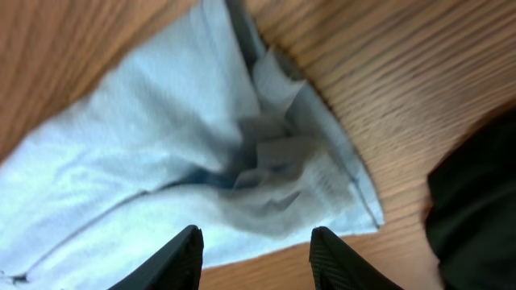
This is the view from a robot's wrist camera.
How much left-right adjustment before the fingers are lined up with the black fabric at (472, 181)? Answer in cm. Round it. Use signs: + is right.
+11
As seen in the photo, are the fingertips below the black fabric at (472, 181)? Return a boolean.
True
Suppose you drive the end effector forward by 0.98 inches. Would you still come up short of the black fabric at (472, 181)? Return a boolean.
True
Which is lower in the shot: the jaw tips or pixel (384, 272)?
Pixel (384, 272)
